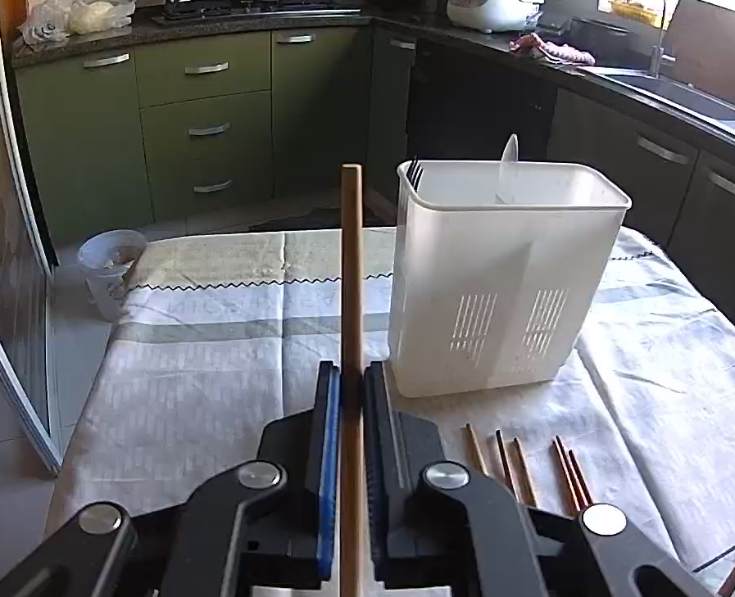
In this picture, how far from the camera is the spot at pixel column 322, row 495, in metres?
0.081 metres or so.
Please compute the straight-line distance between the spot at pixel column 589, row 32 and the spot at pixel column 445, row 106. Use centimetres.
Roughly 54.0 centimetres.
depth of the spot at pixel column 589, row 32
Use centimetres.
It's about 131.2 centimetres away.
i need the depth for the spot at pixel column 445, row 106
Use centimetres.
Looks like 145.8 centimetres.
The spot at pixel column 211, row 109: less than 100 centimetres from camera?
No
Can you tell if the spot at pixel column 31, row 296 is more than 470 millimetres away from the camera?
Yes
